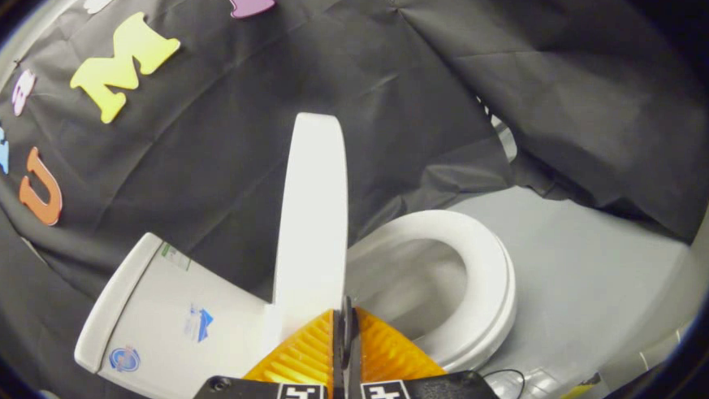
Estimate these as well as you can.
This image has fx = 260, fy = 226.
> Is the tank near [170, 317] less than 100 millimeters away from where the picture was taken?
No
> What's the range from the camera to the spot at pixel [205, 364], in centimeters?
That's 28.3 centimeters.
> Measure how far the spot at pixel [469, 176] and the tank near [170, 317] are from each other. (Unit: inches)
Just about 48.3 inches.
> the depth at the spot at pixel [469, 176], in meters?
1.134 meters from the camera.
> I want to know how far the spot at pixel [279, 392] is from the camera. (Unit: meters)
Roughly 0.058 meters.
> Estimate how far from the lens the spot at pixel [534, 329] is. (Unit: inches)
Approximately 19.9 inches.
